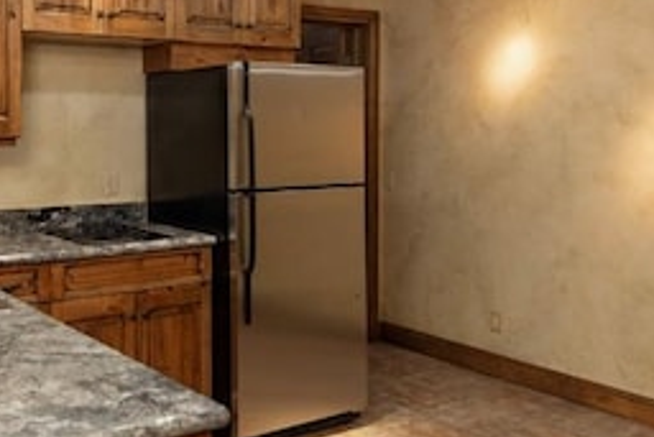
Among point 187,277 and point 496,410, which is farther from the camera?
point 496,410

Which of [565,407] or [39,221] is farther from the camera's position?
[565,407]

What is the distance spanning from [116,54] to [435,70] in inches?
82.1

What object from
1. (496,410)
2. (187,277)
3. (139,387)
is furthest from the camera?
(496,410)

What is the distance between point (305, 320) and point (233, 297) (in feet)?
1.29

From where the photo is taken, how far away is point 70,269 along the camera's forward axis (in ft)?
10.3

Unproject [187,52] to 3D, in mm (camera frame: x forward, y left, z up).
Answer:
(3726, 681, 808)

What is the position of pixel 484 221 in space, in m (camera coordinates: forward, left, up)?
(4.87, -0.87, 0.01)

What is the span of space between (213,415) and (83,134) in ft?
8.90

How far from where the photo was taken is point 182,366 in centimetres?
356

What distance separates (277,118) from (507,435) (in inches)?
71.6

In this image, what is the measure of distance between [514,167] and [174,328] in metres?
2.22

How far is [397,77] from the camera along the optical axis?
524 centimetres

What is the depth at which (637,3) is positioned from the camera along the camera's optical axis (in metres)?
4.10

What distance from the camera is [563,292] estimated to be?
4556 mm

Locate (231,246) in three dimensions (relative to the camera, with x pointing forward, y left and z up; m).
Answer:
(3.55, 0.44, -0.12)

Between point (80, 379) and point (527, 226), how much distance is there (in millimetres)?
3563

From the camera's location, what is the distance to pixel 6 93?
3.12 m

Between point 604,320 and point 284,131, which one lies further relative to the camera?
point 604,320

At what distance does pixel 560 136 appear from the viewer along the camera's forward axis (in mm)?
4480

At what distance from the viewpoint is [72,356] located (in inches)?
63.2

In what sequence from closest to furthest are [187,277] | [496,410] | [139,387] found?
[139,387] → [187,277] → [496,410]

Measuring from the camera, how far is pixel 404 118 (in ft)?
17.2
